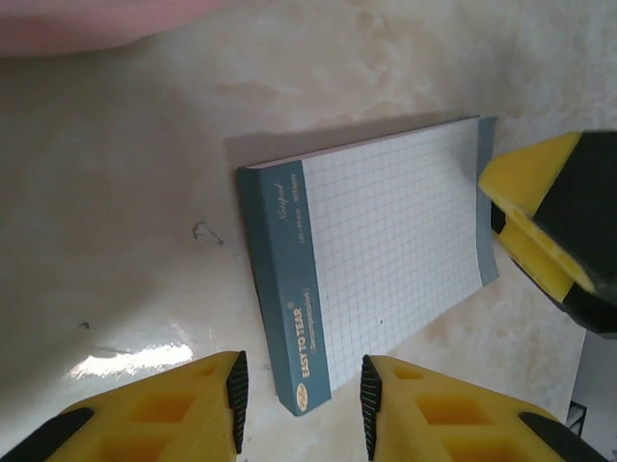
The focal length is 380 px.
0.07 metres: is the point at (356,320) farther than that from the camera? Yes
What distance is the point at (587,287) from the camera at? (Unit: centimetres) Approximately 13.8 centimetres
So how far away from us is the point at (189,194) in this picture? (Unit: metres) Approximately 0.113 metres
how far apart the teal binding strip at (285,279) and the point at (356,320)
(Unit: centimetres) Approximately 4.4 centimetres
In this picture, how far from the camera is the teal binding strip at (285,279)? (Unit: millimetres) Approximately 124 millimetres
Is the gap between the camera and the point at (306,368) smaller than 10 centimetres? No
